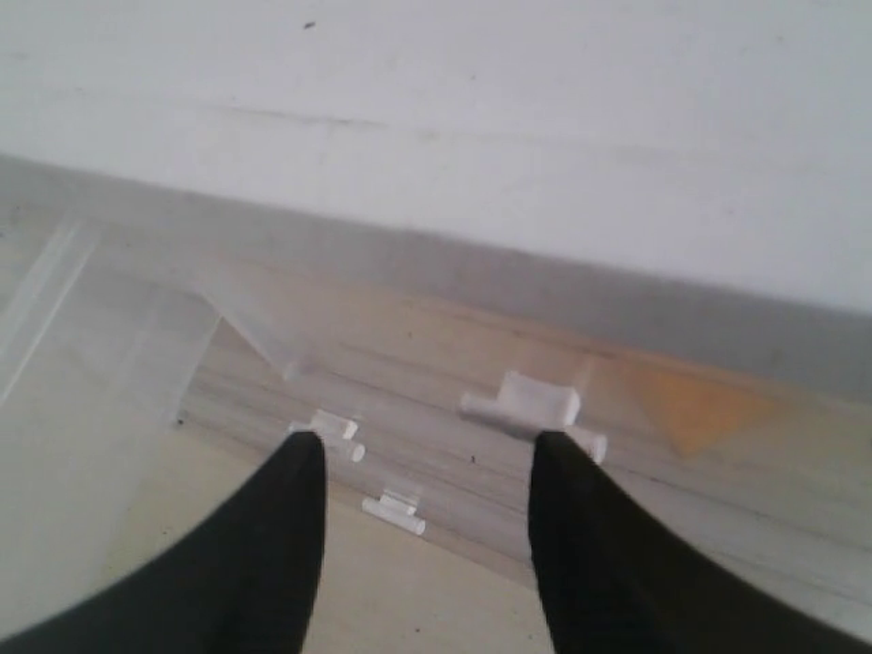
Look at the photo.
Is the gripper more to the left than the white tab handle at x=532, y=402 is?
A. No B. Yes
B. Yes

